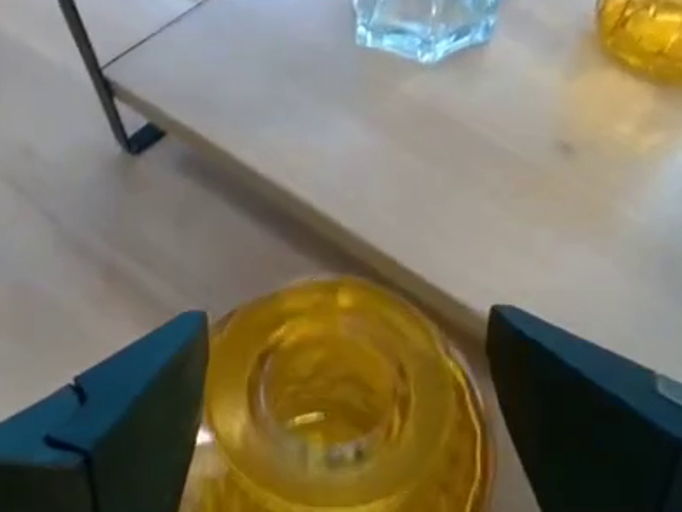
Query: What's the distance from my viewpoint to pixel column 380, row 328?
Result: 13.5 centimetres
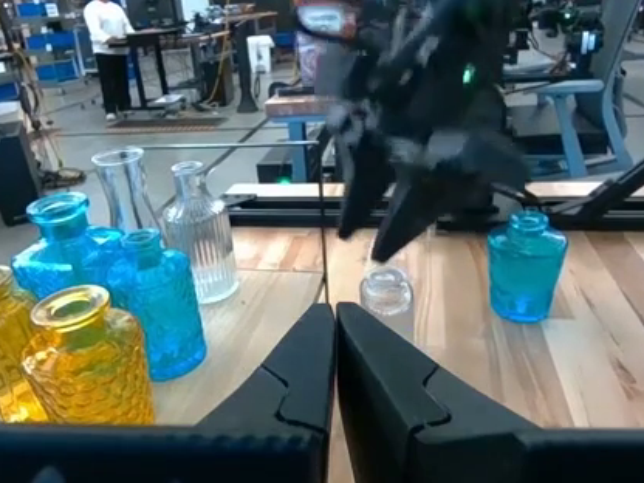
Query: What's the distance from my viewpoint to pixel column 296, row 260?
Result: 63.3 centimetres
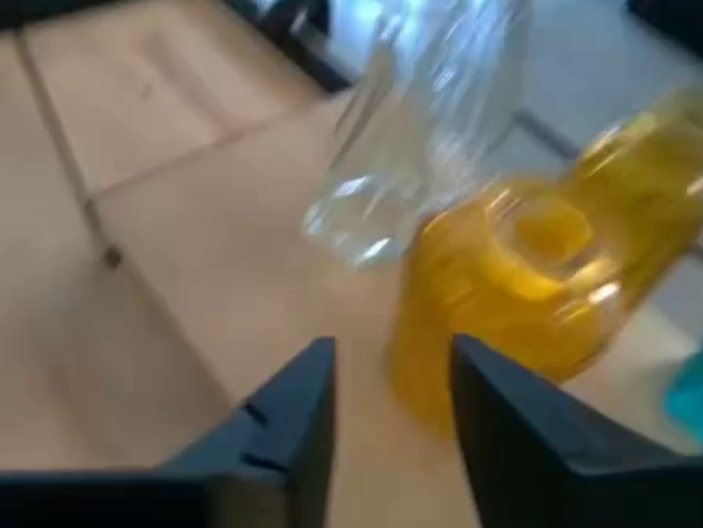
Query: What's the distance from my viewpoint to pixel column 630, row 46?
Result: 226.7 centimetres
